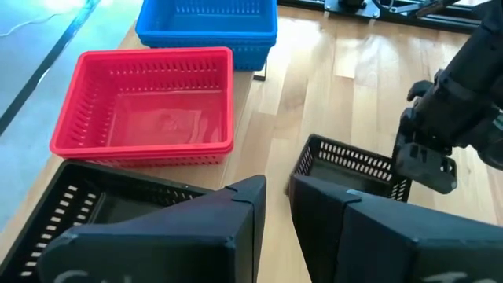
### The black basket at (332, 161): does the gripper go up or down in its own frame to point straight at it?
Down

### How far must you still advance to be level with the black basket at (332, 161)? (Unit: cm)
31.8 centimeters

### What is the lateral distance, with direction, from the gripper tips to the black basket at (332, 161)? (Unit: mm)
Right by 129 millimeters

